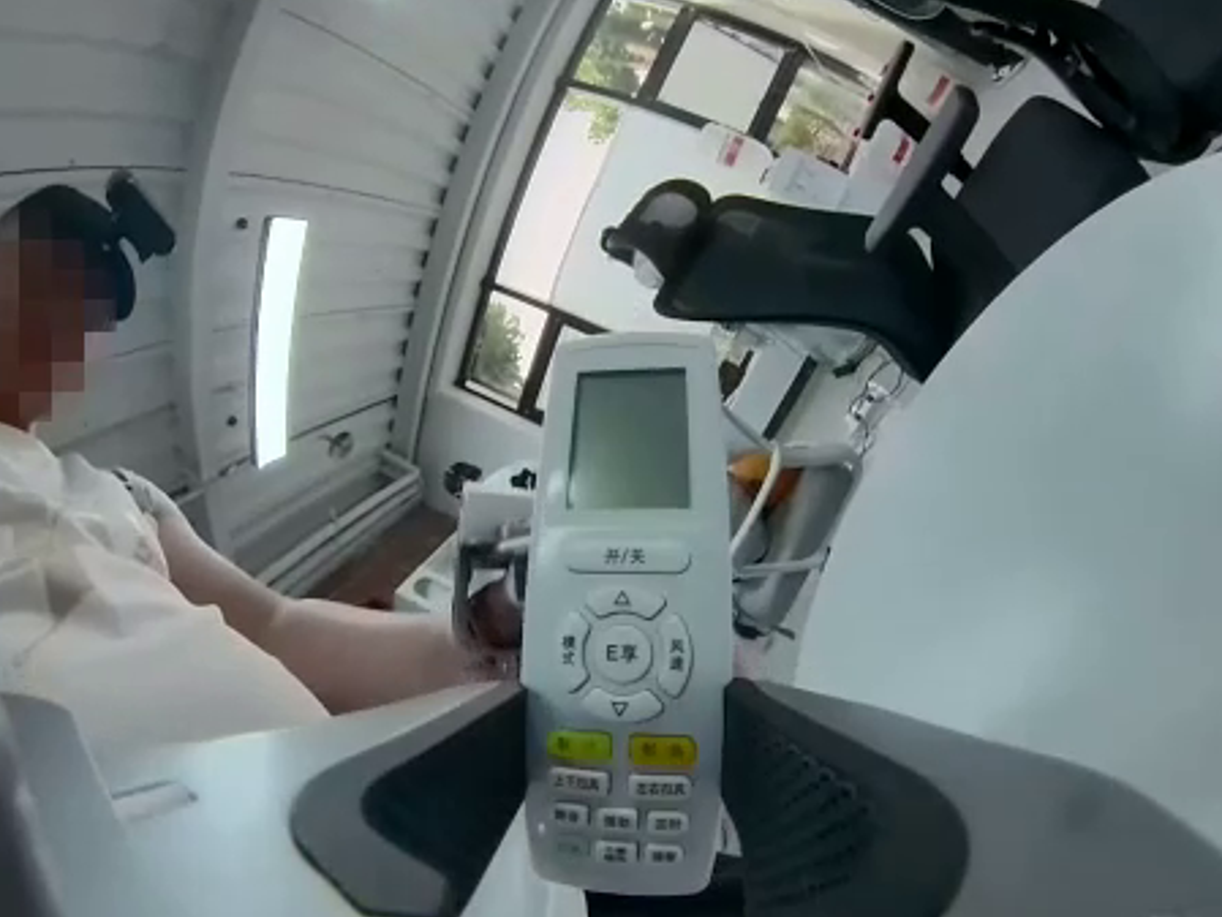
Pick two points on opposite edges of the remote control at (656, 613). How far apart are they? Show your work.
Real size ≈ 4.9 cm
Edge pixels: (520, 622), (730, 609)
Apparent size = √((730 − 520)² + (622 − 609)²) = 210 px
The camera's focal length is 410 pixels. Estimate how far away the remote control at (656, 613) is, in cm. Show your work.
Distance = focal length × real size ÷ apparent size = 410 × 4.9 ÷ 210 = 9.6 cm
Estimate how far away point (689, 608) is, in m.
0.090
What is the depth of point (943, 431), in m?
0.270
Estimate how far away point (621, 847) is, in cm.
7.9
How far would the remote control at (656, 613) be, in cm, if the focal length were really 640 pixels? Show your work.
Distance = focal length × real size ÷ apparent size = 640 × 4.9 ÷ 210 = 14.9 cm
